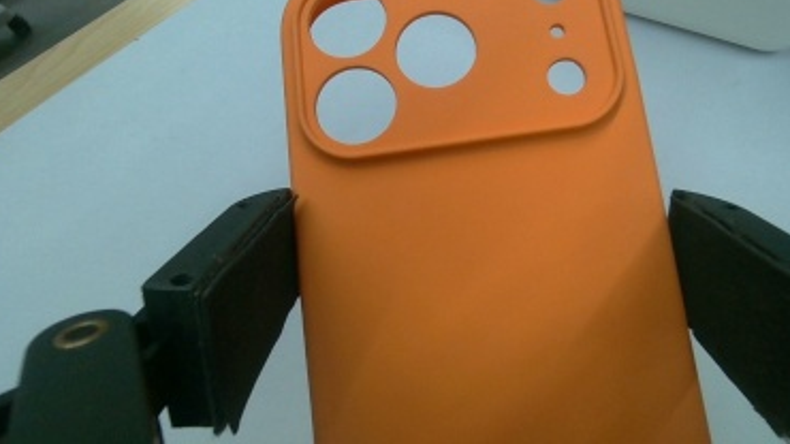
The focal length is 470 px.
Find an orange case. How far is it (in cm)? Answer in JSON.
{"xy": [496, 325], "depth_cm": 8.3}
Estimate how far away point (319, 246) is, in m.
0.087
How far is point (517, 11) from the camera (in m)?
0.088
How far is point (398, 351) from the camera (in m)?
0.084
